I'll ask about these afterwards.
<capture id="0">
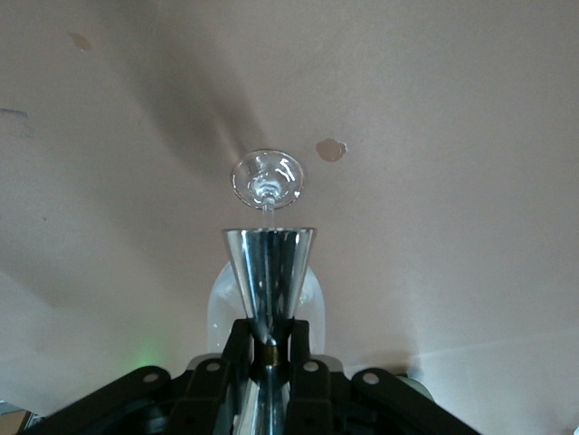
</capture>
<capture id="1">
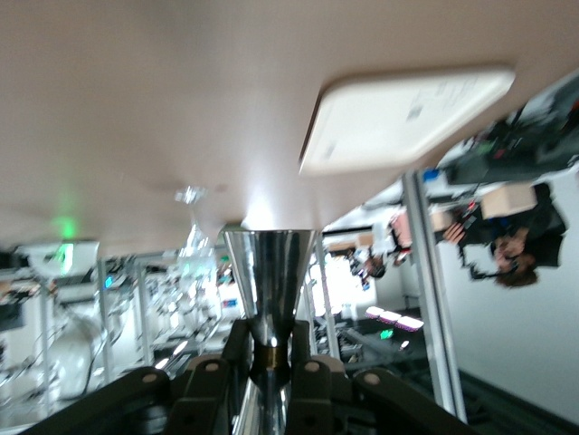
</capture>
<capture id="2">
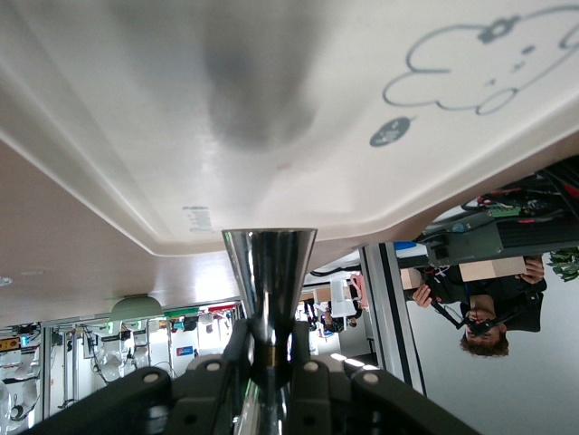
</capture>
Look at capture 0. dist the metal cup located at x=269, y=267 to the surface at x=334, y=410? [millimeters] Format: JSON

{"value_mm": 54}

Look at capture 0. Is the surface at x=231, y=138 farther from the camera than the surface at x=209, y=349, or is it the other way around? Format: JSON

{"value": "surface at x=231, y=138"}

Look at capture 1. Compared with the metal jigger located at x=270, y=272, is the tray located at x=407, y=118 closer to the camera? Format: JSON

{"value": false}

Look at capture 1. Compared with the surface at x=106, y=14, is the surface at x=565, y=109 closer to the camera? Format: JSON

{"value": false}

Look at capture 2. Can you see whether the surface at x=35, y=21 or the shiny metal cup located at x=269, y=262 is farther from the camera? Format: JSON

{"value": "shiny metal cup located at x=269, y=262"}

